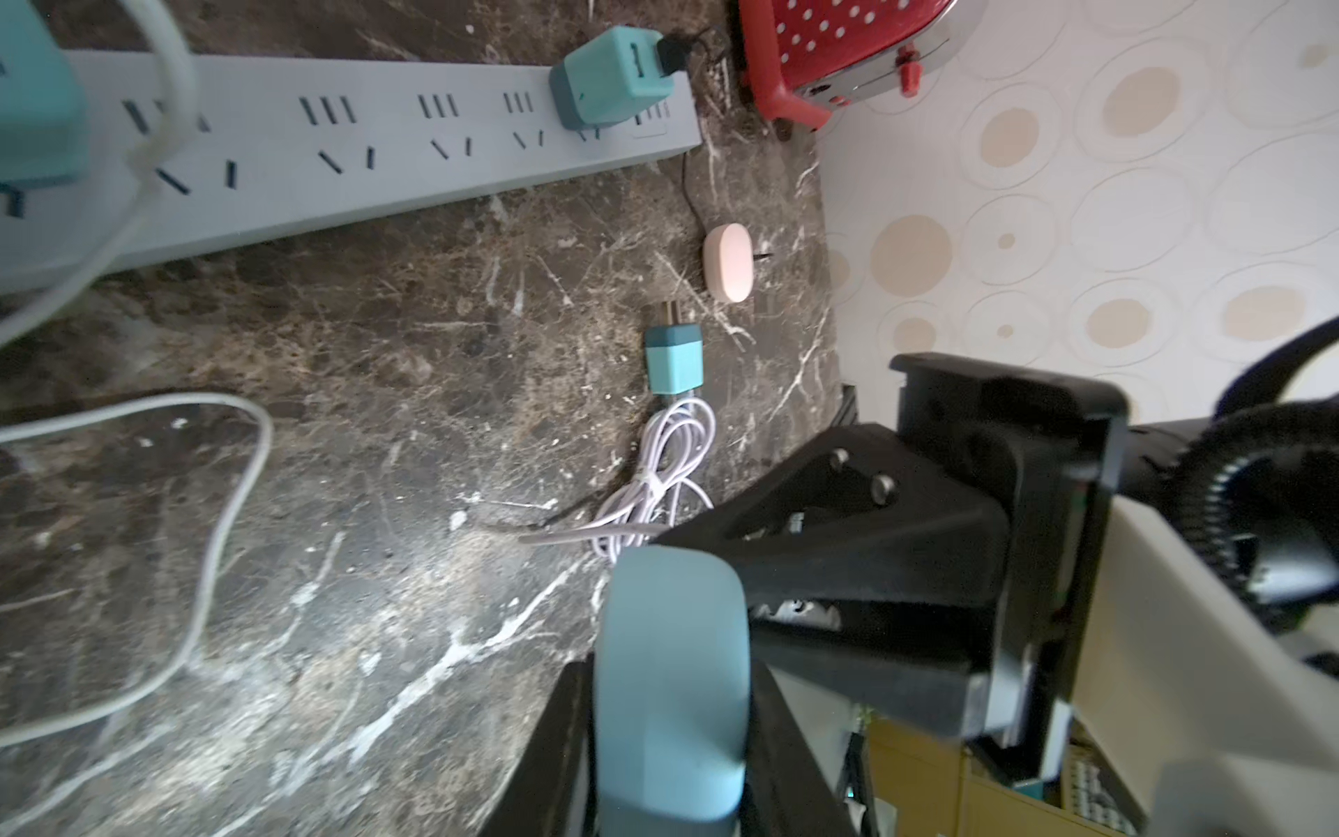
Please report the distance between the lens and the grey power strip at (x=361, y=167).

approximately 16.4 cm

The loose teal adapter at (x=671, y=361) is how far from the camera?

approximately 32.4 cm

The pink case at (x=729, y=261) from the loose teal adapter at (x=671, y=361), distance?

approximately 11.3 cm

